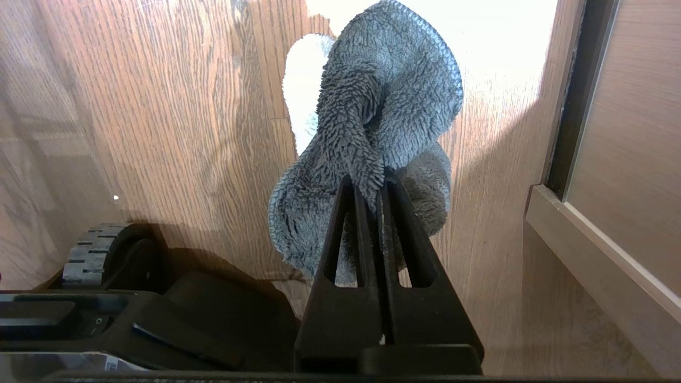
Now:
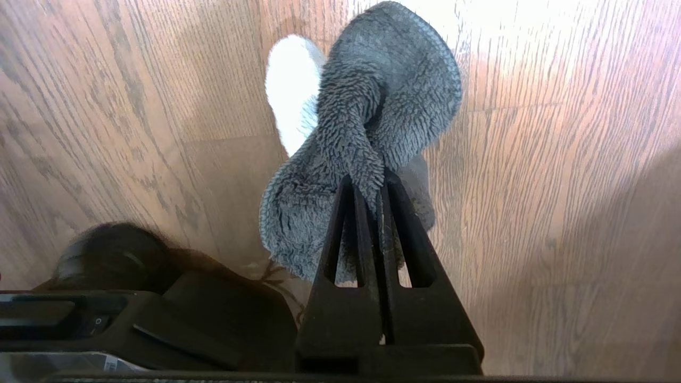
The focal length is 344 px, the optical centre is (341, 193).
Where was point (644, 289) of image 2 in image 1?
[484, 301]
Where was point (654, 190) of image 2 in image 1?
[472, 203]
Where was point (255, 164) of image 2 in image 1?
[74, 164]
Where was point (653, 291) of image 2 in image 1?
[494, 303]
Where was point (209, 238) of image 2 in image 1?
[46, 234]
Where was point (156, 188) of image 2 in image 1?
out of view
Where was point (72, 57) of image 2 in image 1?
out of view
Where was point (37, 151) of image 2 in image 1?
out of view
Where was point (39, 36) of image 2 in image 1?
out of view
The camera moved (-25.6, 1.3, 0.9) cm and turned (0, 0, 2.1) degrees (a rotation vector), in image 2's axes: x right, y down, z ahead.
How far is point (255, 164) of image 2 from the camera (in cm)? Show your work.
Same point in image 1: (74, 164)
Lens distortion: small
Corrected for the turn = (74, 164) rotated by (0, 0, -2.1) degrees = (73, 174)
Shift in x = 73 - 255 = -182 px
Pixels from centre = 73 - 341 = -268 px
Depth = (focal length · move right - pixels from centre · move ahead) / shift = (344 · (-25.6) - (-268) · 0.9) / (-182) = (-8806.4 - (-241.2)) / (-182) = -8565.2 / (-182) = 47.1 cm
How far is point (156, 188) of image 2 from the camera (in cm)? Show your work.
Same point in image 1: out of view, so can't triangulate
Estimated depth ≈ 48.3 cm
